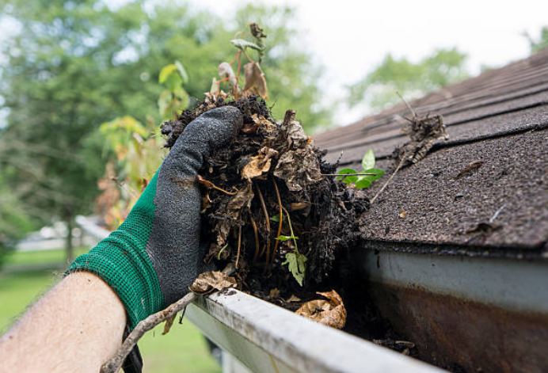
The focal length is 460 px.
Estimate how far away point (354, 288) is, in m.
0.37
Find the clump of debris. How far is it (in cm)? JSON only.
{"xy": [272, 200], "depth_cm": 36.8}
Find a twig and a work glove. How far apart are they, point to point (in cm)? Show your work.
Twig: at (279, 224), depth ≈ 36.0 cm
Work glove: at (162, 225), depth ≈ 35.6 cm
Difference across the image ≈ 8.9 cm
Depth difference = 36.0 − 35.6 = 0.4 cm
Straight-line distance = √(difference across the image² + depth difference²) = √(8.9² + 0.4²) = 8.9 cm
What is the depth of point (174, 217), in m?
0.35
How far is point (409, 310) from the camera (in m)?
0.32
